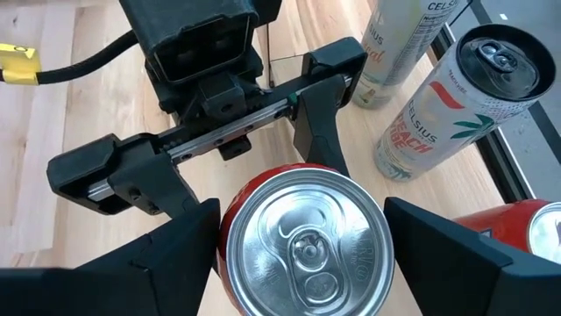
### distance from camera to pixel column 495, row 251?
Seen from the camera, pixel column 495, row 251 lies at a depth of 6.4 centimeters.

### distance from camera to pixel column 462, row 283?
Seen from the camera, pixel column 462, row 283 lies at a depth of 6.8 centimeters.

### distance from camera to pixel column 146, row 174?
Seen from the camera, pixel column 146, row 174 lies at a depth of 13.3 centimeters.

### distance from camera to pixel column 515, row 105?
Seen from the camera, pixel column 515, row 105 lies at a depth of 16.1 centimeters.

